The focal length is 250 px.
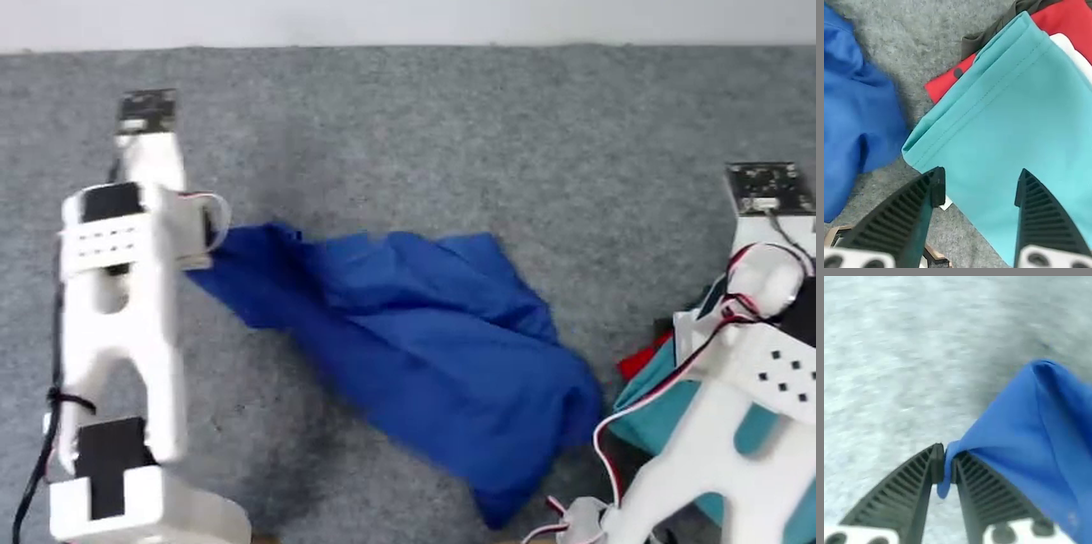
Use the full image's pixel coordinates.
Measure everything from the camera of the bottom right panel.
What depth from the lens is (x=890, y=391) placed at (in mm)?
195

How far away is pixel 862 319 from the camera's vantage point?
0.192m

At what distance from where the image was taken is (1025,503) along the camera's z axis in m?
0.085

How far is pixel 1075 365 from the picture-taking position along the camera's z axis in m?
0.193

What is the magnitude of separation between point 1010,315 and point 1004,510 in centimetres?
15.1

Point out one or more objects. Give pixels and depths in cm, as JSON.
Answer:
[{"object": "blue shirt", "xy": [1049, 437], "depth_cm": 17.8}]

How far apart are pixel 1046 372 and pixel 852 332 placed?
147mm

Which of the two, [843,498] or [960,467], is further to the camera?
[843,498]

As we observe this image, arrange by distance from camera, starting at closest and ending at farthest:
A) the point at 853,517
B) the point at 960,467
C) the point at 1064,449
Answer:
the point at 853,517 < the point at 960,467 < the point at 1064,449

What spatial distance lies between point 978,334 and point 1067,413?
87 mm

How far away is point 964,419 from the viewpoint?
0.197 meters

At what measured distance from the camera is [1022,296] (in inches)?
7.45

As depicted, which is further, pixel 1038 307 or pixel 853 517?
pixel 1038 307

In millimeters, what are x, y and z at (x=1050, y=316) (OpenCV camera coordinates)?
(70, -71, 190)

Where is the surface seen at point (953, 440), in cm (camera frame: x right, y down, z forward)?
(-0.3, 2.4, 19.8)

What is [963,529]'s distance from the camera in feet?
0.670

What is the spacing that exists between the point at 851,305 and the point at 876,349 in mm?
38

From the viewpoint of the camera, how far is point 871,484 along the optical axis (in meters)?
0.203
